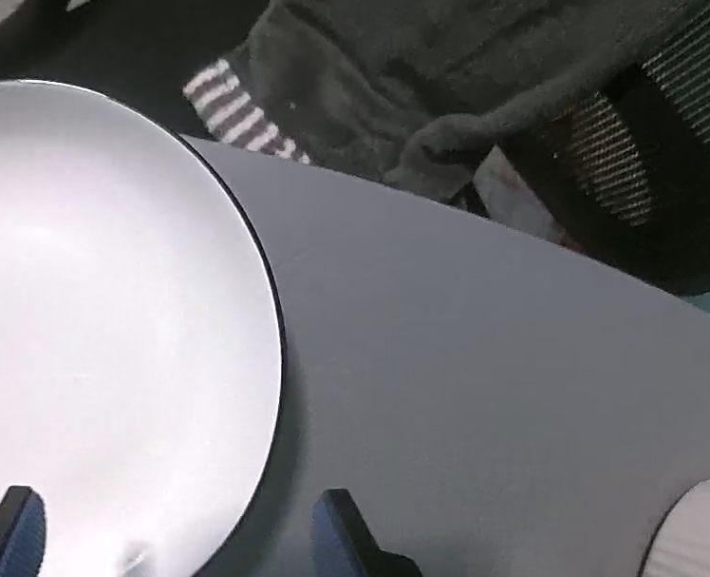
the large plate at (23,369) camera range - 16.1 cm.
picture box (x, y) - Not found.
viewer distance to the spot at pixel (621,469) - 22.9 cm.
